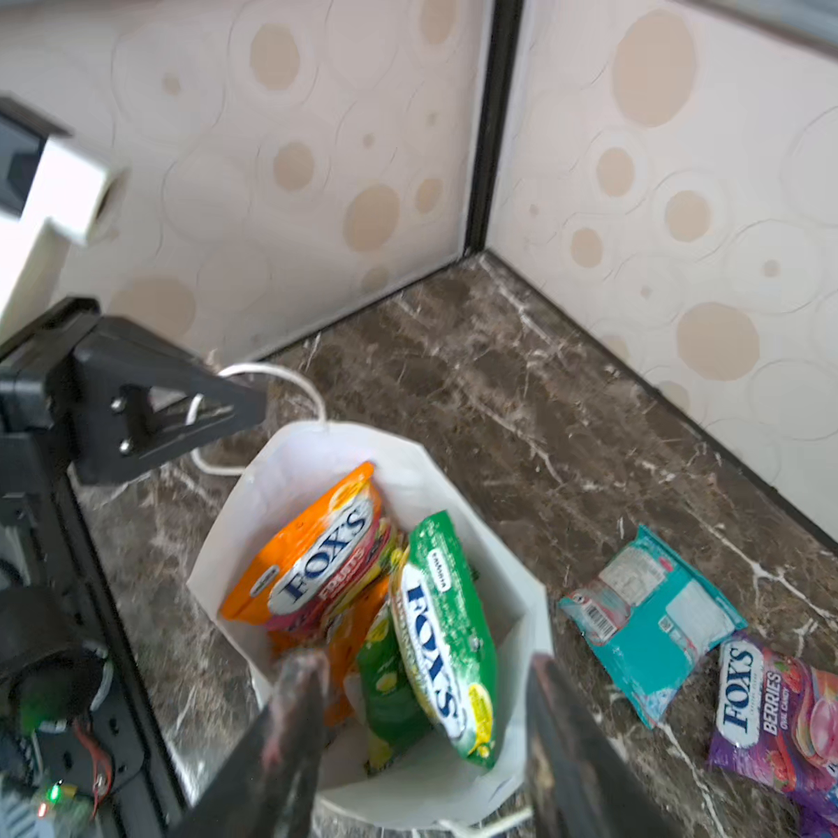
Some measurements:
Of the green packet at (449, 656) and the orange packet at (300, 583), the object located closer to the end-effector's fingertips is the green packet.
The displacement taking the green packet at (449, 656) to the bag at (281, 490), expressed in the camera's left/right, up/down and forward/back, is 5 inches to the left, 3 inches up and 2 inches forward.
